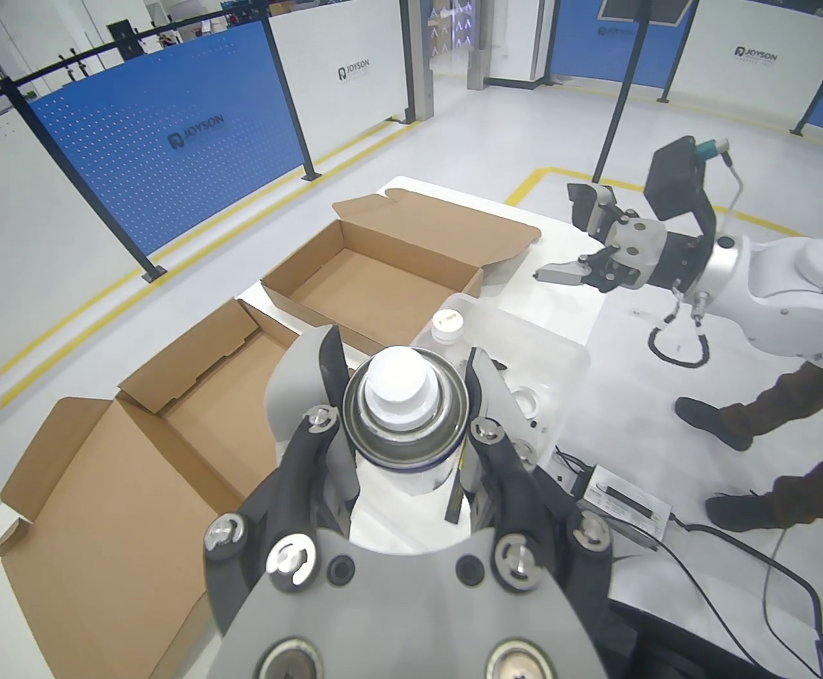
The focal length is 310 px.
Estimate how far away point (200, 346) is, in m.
0.47
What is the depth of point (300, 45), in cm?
207.6
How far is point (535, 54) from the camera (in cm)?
323.9
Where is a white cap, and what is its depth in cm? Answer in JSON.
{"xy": [401, 389], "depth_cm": 9.6}
